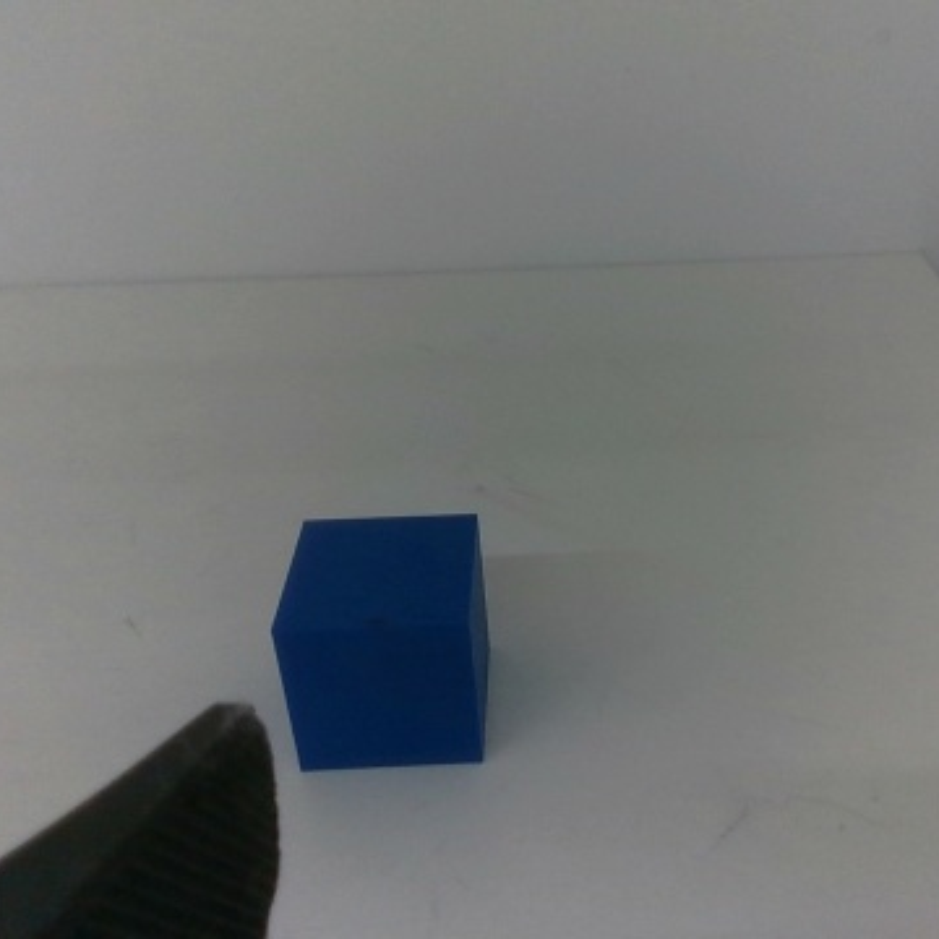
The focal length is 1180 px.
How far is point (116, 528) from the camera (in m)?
0.429
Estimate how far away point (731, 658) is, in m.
0.357
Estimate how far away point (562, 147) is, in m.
0.602
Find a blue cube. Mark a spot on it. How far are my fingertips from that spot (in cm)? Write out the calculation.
Where the fingertips would meet: pixel (626, 793), depth ≈ 11.9 cm
Blue cube: pixel (382, 635), depth ≈ 29.7 cm
Forward = object depth - fingertip depth = 29.7 - 11.9 = 17.8 cm
Right of the fingertips ≈ -5.1 cm
Down from the fingertips ≈ 0.8 cm
Total distance = √(forward² + right² + down²) = √(17.8² + (-5.1)² + 0.8²) = 18.5 cm
